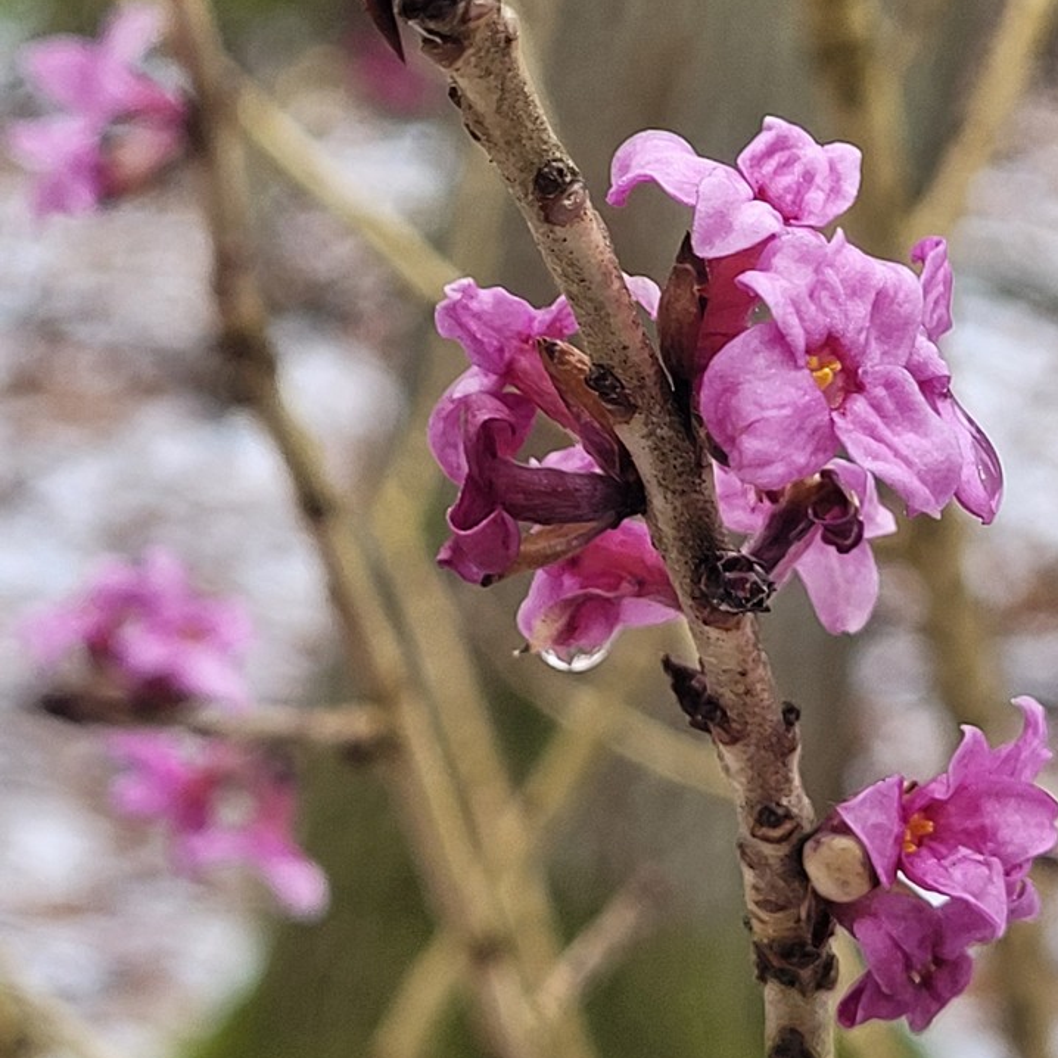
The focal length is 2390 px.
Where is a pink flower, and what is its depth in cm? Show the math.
Pixel: (939, 861)
Endpoints: (845, 1023), (1039, 705)
Apparent span = √((1039 − 845)² + (1023 − 705)²) = 373 px
Actual span ≈ 2.0 cm
Depth = focal length × actual span / apparent span = 2390 × 2.0 / 373 = 12.8 cm
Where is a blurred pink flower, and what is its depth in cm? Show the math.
Pixel: (148, 634)
Endpoints: (30, 616), (239, 654)
Apparent span = √((239 − 30)² + (654 − 616)²) = 212 px
Actual span ≈ 2.0 cm
Depth = focal length × actual span / apparent span = 2390 × 2.0 / 212 = 22.5 cm
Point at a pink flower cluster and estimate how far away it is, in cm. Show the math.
Pixel: (744, 401)
Endpoints: (439, 556), (948, 282)
Apparent span = √((948 − 439)² + (556 − 282)²) = 578 px
Actual span ≈ 3.1 cm
Depth = focal length × actual span / apparent span = 2390 × 3.1 / 578 = 12.8 cm
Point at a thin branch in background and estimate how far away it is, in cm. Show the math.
Pixel: (242, 724)
Endpoints: (39, 703), (392, 736)
Apparent span = √((392 − 39)² + (736 − 703)²) = 355 px
Actual span ≈ 3.0 cm
Depth = focal length × actual span / apparent span = 2390 × 3.0 / 355 = 20.2 cm
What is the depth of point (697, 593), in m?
0.12
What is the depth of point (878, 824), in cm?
12.8
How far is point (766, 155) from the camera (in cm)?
13.2
